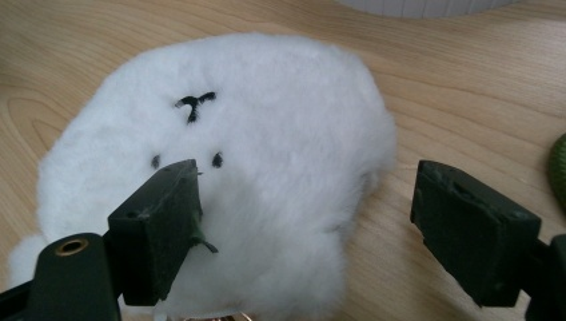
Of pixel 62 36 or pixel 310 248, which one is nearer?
pixel 310 248

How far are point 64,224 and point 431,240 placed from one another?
0.402 feet

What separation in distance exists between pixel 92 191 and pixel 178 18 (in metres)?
0.144

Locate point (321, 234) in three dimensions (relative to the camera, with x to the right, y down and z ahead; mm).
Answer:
(12, 23, 89)

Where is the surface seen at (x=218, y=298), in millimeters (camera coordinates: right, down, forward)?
(-19, 42, 88)

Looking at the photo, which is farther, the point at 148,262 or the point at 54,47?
the point at 54,47

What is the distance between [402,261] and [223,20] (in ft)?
0.567

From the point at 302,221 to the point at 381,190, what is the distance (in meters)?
0.042

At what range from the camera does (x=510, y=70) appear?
12.6 centimetres

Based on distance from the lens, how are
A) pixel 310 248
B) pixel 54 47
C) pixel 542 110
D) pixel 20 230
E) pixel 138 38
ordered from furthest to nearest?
pixel 54 47, pixel 138 38, pixel 20 230, pixel 542 110, pixel 310 248

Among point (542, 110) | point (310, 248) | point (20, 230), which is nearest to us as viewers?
point (310, 248)

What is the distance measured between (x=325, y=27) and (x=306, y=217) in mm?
120

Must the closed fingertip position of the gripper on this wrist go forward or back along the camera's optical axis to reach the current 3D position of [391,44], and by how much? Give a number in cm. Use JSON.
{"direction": "forward", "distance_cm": 3.5}

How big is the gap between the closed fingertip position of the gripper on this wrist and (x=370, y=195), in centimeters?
2.7

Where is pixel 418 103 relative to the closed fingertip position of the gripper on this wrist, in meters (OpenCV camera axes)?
(0.052, -0.034, 0.017)

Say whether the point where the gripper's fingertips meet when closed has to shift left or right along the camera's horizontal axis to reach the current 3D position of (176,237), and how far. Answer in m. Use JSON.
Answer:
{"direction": "left", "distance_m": 0.037}

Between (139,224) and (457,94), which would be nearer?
(139,224)

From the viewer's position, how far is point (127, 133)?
127 millimetres

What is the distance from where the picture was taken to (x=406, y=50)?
144mm

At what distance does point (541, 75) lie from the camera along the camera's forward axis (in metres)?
0.122

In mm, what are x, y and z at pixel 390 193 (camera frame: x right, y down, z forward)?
(43, 13, 114)

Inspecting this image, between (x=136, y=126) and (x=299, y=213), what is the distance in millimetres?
86

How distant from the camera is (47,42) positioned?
22.6 cm

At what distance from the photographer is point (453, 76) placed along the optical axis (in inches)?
5.17

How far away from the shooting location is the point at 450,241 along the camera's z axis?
76mm

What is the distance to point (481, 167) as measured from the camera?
0.366 feet

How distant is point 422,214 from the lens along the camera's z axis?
0.088 metres
